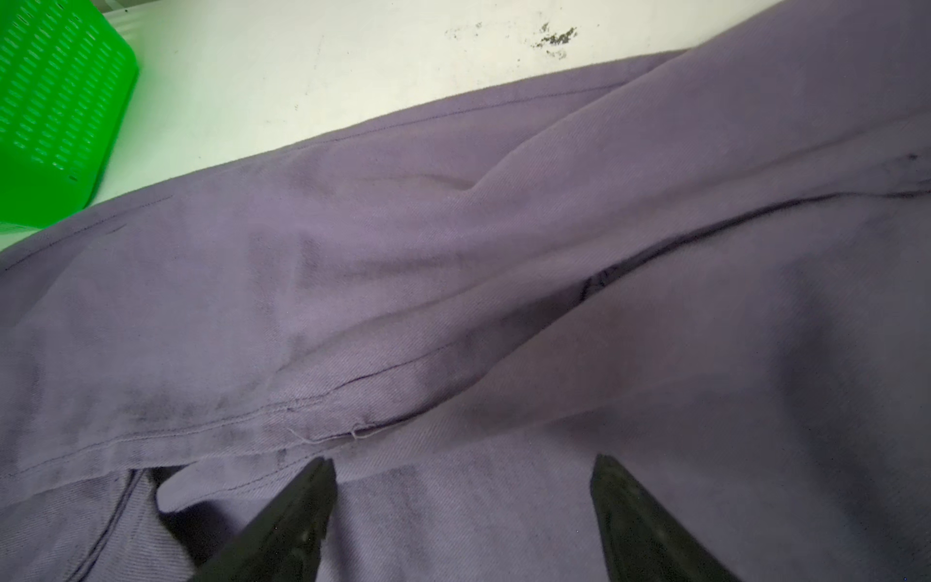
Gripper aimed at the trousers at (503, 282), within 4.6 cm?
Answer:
yes
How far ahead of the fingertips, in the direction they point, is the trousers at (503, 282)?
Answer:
8.6 cm
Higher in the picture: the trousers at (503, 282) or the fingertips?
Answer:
the trousers at (503, 282)
